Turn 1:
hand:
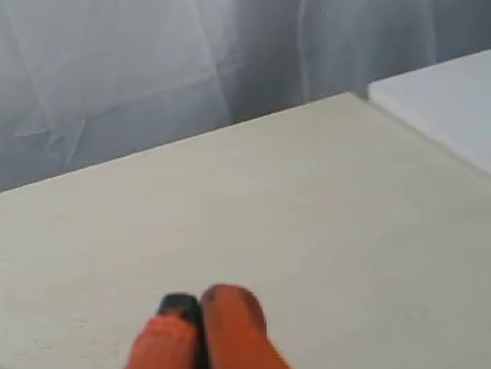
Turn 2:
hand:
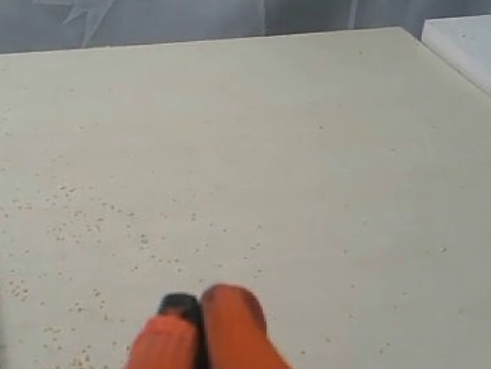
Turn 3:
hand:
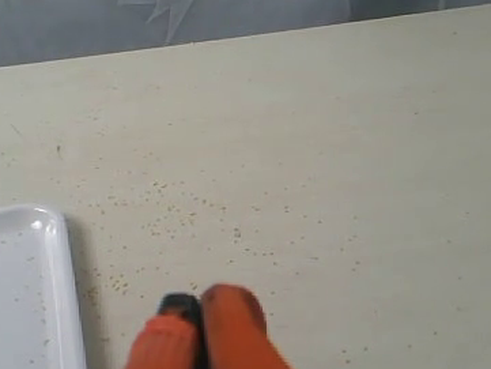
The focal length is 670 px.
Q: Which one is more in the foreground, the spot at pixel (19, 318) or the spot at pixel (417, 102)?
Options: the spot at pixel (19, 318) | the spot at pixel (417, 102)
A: the spot at pixel (19, 318)
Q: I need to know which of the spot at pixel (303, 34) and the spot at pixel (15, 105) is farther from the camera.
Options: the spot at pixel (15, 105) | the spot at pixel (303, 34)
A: the spot at pixel (303, 34)
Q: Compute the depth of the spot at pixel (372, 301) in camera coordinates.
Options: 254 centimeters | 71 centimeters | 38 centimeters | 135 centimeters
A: 38 centimeters
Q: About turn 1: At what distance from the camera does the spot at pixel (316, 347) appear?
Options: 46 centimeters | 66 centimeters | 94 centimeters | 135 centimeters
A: 46 centimeters
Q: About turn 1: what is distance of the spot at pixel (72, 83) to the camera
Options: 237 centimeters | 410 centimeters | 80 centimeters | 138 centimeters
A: 80 centimeters
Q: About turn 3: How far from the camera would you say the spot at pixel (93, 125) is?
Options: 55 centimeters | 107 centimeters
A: 55 centimeters
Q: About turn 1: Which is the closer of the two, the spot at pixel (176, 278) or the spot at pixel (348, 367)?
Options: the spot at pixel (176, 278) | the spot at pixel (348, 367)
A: the spot at pixel (348, 367)
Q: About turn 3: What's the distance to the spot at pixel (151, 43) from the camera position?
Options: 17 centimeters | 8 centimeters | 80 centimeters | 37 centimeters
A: 80 centimeters
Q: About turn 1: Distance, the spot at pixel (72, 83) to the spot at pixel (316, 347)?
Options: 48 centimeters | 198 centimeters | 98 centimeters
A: 48 centimeters
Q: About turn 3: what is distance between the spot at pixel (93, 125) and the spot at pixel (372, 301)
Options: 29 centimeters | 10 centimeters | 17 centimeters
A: 29 centimeters
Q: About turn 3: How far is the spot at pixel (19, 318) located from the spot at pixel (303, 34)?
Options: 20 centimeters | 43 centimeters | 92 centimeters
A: 43 centimeters
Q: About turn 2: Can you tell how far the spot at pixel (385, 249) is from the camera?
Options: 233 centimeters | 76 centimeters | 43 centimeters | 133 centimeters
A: 43 centimeters
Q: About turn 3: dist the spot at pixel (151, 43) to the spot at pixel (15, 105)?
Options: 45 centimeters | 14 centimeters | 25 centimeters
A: 25 centimeters
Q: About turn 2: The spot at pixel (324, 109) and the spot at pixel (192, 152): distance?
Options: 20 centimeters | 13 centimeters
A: 13 centimeters
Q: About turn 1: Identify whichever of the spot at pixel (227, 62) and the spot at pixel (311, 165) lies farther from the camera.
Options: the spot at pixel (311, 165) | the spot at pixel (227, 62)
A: the spot at pixel (227, 62)
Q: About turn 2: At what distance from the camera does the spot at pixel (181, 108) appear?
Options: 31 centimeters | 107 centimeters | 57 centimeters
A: 57 centimeters
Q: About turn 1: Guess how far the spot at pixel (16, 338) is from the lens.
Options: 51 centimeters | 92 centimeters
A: 51 centimeters
